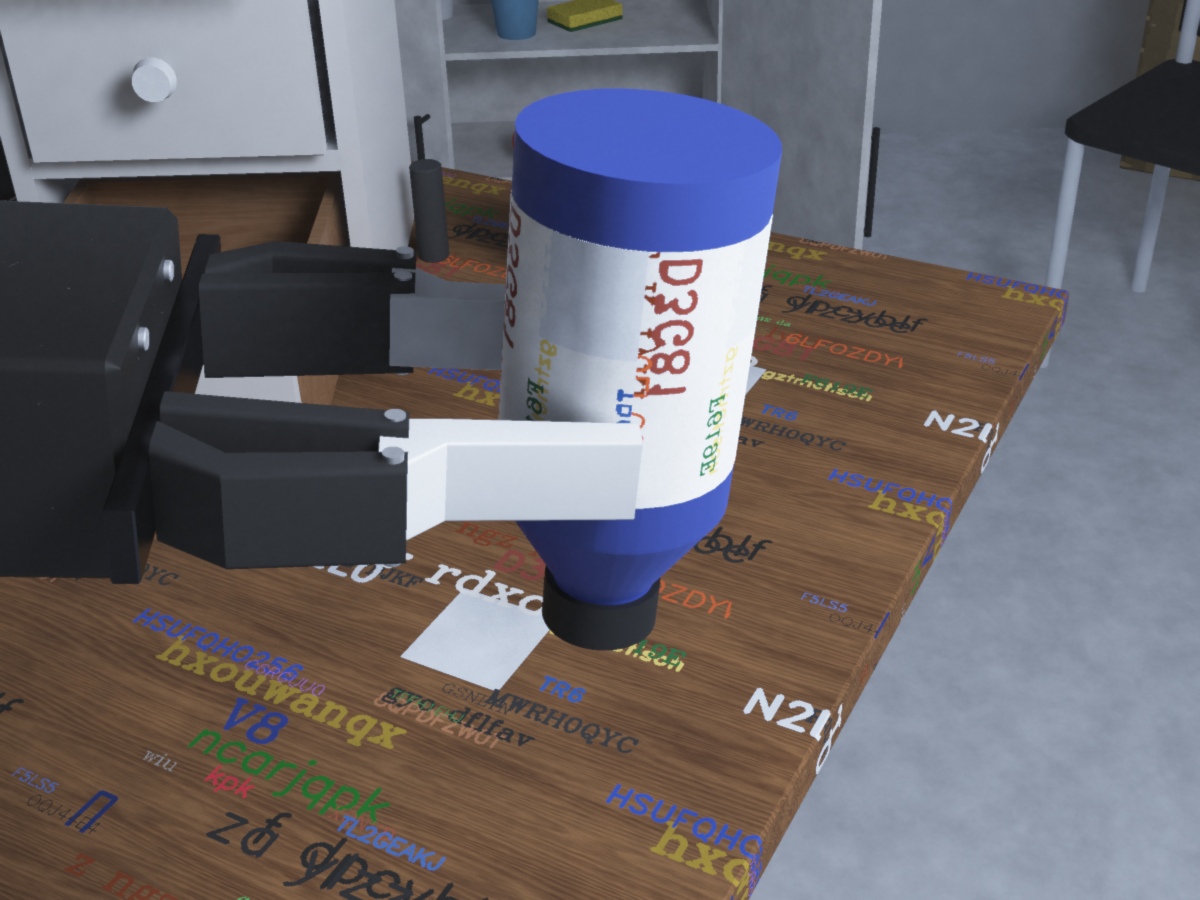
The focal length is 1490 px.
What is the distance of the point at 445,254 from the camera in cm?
120.7

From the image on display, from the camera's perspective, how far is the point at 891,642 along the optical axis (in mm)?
2080

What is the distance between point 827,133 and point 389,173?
1.099 m

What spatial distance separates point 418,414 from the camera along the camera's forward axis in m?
1.016

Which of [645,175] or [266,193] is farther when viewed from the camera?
[266,193]

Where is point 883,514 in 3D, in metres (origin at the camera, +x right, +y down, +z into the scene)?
(0.173, 0.039, 0.908)

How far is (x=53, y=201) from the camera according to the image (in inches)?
41.15

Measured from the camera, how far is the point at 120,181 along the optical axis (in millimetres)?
1067

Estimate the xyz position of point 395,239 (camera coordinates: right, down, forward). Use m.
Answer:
(-0.159, -0.164, 1.160)

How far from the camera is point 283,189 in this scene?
107.1 centimetres

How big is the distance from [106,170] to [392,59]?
0.864ft

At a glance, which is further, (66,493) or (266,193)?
(266,193)

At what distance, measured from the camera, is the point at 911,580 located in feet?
2.841

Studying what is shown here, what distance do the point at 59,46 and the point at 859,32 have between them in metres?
1.261

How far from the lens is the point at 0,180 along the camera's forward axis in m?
1.342

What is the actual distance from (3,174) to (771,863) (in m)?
1.127

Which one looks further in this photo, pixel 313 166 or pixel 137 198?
pixel 137 198
